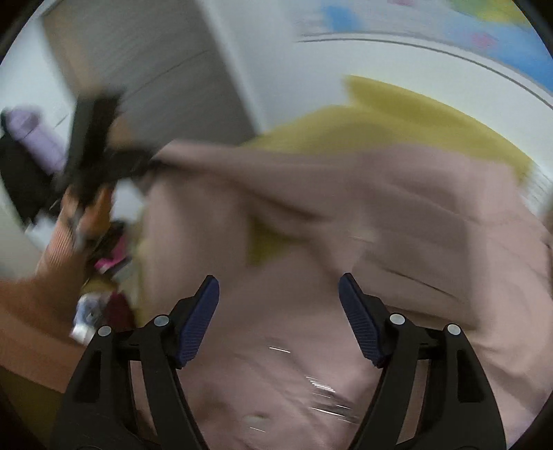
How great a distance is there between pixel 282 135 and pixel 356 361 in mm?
358

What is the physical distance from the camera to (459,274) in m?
0.14

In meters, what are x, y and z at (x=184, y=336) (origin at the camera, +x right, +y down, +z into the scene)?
(-0.035, 0.040, 0.064)

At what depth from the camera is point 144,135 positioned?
0.96m

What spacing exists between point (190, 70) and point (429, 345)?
1.30m

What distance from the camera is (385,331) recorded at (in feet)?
0.21

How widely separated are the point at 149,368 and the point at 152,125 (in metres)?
1.27

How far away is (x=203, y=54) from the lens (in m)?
0.81

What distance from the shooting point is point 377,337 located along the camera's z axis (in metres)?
0.06

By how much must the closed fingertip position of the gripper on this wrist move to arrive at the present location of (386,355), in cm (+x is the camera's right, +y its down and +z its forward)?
(3.4, 0.6, -7.5)

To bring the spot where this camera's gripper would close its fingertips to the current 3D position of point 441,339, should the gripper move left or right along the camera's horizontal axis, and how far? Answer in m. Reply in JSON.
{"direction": "right", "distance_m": 0.061}

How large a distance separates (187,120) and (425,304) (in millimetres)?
1268

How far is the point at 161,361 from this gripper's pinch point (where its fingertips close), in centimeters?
9.0

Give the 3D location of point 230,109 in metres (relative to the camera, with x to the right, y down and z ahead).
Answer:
(-0.283, -0.677, 1.085)

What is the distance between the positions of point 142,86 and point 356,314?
1.30 metres

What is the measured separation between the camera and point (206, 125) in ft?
3.55

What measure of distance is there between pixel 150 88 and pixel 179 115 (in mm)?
253

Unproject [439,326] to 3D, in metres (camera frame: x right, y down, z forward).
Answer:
(0.136, 0.086, 0.128)

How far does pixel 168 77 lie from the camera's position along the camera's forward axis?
2.695ft

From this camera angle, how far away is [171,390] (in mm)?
38

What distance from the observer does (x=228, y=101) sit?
1.05 metres
